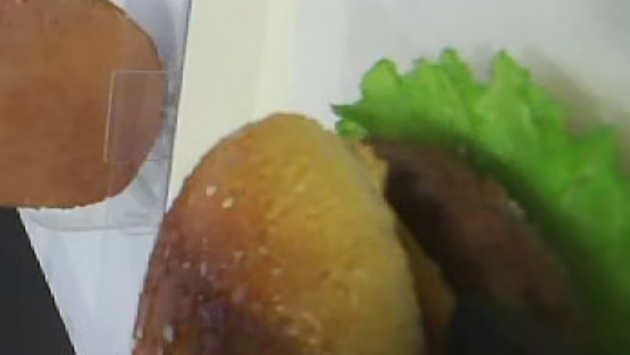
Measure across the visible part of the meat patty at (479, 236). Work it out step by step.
Real span ≈ 1.6 cm
Edges: (440, 267), (518, 206)
Apparent span = √((518 − 440)² + (267 − 206)²) = 99 px
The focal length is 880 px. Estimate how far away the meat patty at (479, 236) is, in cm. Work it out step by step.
Distance = focal length × real span / apparent span = 880 × 1.6 / 99 = 14.2 cm
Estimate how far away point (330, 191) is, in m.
0.132
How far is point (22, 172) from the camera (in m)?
0.351
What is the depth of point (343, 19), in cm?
24.0
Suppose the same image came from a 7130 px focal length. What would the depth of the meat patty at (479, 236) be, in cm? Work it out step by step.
Distance = focal length × real span / apparent span = 7130 × 1.6 / 99 = 115.2 cm
